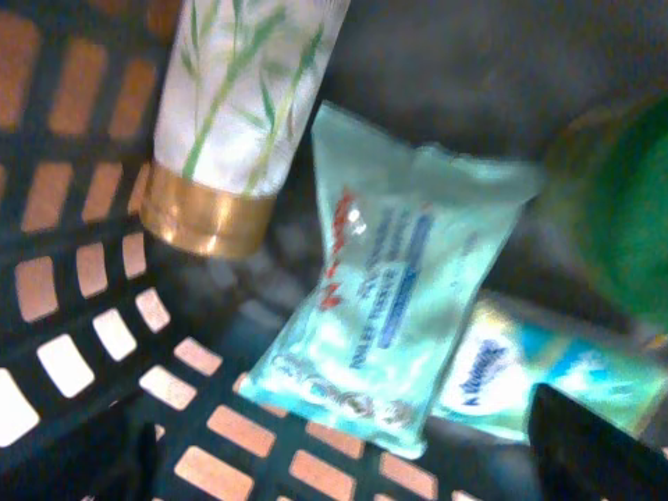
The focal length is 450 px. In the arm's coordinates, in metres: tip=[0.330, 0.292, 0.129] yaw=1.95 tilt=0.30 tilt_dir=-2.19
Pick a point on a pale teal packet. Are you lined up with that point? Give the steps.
Pale teal packet: pixel (386, 315)
Spot straight below the gripper: (375, 309)
Offset right in the image ≈ 0.005 m
Offset up in the image ≈ -0.002 m
Image right, in the arm's axes = (cos(yaw), sin(yaw)) = (cos(1.95), sin(1.95)) = (-0.370, 0.929)
Image up, in the arm's axes = (-sin(yaw), cos(yaw)) = (-0.929, -0.370)
Move = offset right * image right + offset up * image up = 0.005 * (-0.370, 0.929) + (-0.002) * (-0.929, -0.370) = (0.000, 0.005) m
New position = tip + move = (0.330, 0.292) + (0.000, 0.005) = (0.330, 0.297) m
Length of the move = sqrt(0.000^2 + 0.005^2) = 0.005 m
Lined up (within 0.02 m)? 0.005 < 0.02, so yes
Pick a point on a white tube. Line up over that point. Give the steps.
White tube: pixel (240, 113)
Spot straight below the gripper: (375, 309)
Offset right in the image ≈ -0.043 m
Offset up in the image ≈ 0.067 m
Image right, in the arm's axes = (cos(yaw), sin(yaw)) = (cos(1.95), sin(1.95)) = (-0.370, 0.929)
Image up, in the arm's axes = (-sin(yaw), cos(yaw)) = (-0.929, -0.370)
Move = offset right * image right + offset up * image up = -0.043 * (-0.370, 0.929) + 0.067 * (-0.929, -0.370) = (-0.046, -0.065) m
New position = tip + move = (0.330, 0.292) + (-0.046, -0.065) = (0.284, 0.227) m
Length of the move = sqrt((-0.046)^2 + (-0.065)^2) = 0.080 m
Lined up before the move (within 0.02 m)? 0.080 >= 0.02, so no
